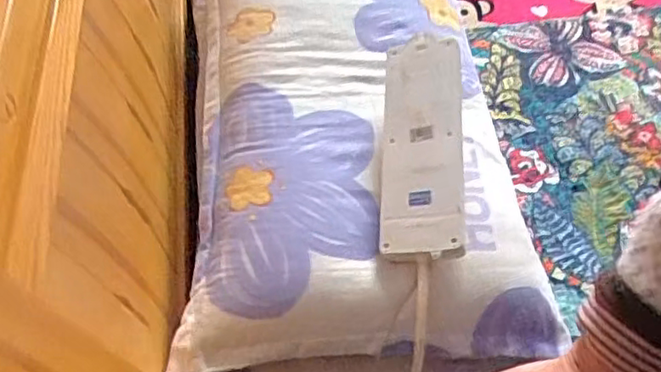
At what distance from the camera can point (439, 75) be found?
758mm

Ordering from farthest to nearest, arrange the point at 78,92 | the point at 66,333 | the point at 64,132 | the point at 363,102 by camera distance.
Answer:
1. the point at 363,102
2. the point at 78,92
3. the point at 64,132
4. the point at 66,333

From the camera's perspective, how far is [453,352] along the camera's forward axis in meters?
0.67

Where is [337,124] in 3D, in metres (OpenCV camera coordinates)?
(0.010, -0.077, 0.798)

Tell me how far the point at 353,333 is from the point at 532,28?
775 millimetres

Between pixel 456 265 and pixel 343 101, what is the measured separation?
0.887ft

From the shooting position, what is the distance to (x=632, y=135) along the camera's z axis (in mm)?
1016

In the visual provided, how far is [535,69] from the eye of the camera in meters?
1.12

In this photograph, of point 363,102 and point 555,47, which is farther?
point 555,47

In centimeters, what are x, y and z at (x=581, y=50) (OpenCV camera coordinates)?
(47.1, -25.4, 115.9)

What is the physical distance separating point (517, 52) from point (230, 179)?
65.2 centimetres

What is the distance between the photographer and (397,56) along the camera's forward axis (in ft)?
2.59

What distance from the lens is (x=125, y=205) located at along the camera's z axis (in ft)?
2.19

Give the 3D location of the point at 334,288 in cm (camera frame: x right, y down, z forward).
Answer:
(0.5, 10.8, 67.3)

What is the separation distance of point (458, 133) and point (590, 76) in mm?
530

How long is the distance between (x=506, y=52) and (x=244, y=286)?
28.59 inches

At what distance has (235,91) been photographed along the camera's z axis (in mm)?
834

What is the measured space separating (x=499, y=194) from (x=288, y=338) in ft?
1.02

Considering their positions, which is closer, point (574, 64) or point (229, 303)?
point (229, 303)

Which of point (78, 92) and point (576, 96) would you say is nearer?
point (78, 92)

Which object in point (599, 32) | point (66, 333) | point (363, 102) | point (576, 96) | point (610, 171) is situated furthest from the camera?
point (599, 32)

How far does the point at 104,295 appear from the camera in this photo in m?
0.57

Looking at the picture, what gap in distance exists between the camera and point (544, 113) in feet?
3.47
